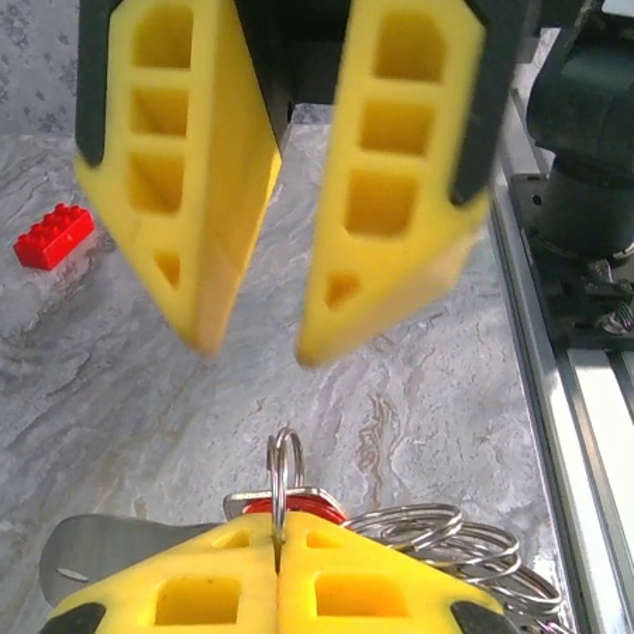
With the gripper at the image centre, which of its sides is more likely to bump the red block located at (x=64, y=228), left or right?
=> Left
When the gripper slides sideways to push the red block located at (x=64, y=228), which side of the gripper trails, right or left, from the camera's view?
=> Right
